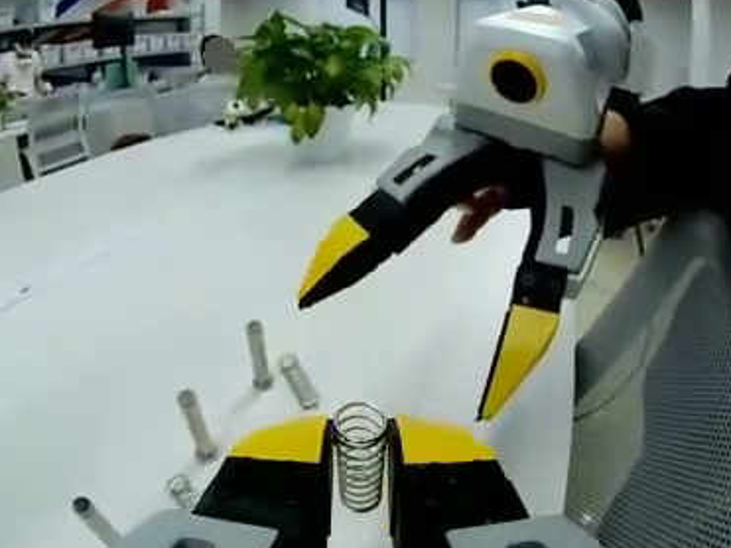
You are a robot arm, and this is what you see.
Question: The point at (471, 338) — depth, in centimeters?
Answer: The depth is 37.1 cm.

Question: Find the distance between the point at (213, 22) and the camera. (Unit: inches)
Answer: 221.7 in.

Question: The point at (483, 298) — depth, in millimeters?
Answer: About 426 mm from the camera.

